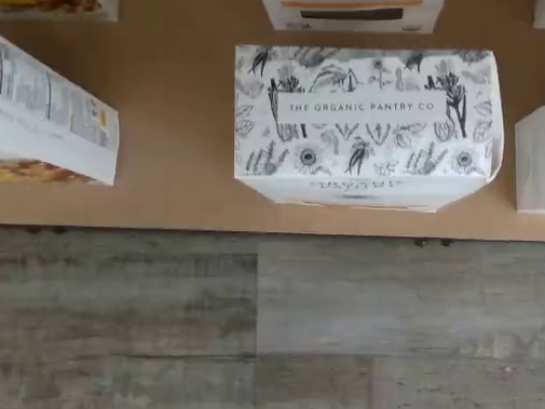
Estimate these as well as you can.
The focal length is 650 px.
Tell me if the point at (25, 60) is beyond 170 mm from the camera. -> Yep
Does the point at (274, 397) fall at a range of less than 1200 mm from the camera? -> Yep
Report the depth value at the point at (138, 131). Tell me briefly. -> Roughly 500 mm from the viewpoint.
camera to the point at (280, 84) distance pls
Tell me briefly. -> Estimated at 302 mm.
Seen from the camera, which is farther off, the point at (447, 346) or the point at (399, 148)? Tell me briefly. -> The point at (447, 346), it's more distant.
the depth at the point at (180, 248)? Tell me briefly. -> 568 mm or so.
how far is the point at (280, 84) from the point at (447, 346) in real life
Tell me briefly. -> I'd say 321 mm.
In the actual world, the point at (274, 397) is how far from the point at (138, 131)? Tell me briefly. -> Roughly 245 mm in a straight line.
